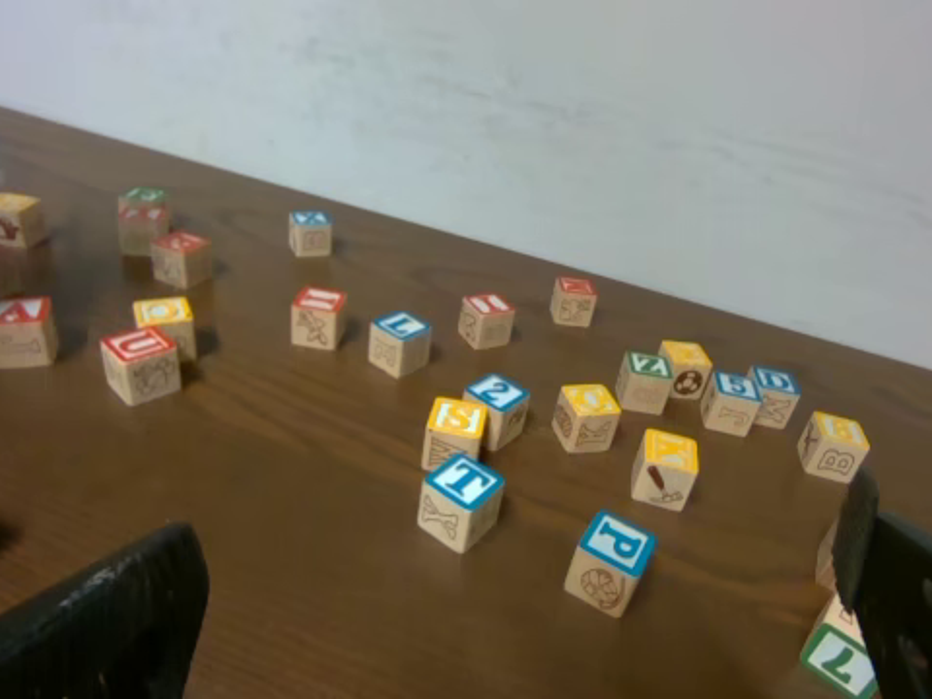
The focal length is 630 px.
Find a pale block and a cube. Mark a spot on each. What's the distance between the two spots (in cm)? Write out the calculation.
Pale block: pixel (494, 391), depth ≈ 37.3 cm
Cube: pixel (465, 486), depth ≈ 30.2 cm
Offset across the image ≈ 4.2 cm
Depth offset = 37.3 − 30.2 = 7.1 cm
Total distance = √(offset across the image² + depth offset²) = √(4.2² + 7.1²) = 8.2 cm
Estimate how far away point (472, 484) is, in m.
0.303
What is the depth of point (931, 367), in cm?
58.5
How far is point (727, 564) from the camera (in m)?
0.334
